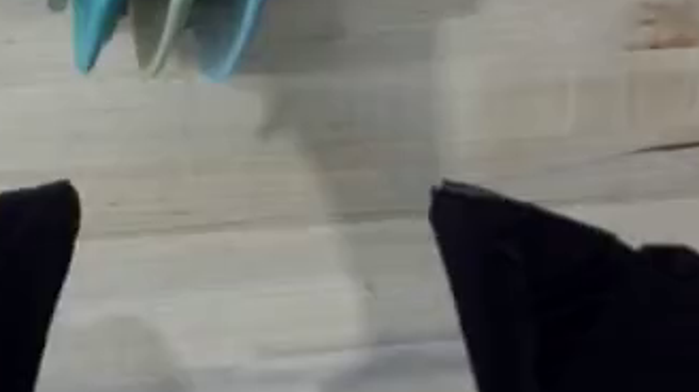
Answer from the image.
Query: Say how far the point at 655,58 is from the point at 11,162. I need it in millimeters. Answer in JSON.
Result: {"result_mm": 339}
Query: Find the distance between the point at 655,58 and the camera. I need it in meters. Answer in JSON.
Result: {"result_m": 0.431}
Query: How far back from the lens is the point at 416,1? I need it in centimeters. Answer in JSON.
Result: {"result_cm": 38.6}
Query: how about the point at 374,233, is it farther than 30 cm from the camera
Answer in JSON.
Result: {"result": true}
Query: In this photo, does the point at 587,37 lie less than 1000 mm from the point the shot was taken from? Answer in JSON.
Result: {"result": true}
